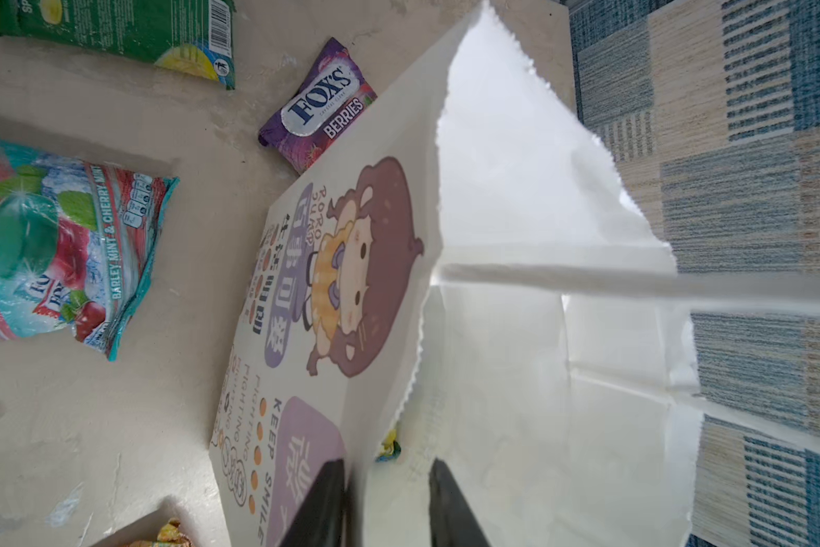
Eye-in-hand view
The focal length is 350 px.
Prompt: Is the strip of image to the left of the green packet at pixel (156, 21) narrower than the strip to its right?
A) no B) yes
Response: B)

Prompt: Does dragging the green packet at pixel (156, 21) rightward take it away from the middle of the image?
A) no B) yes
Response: A)

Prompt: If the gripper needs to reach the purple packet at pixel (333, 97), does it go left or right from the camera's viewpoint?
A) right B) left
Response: B)

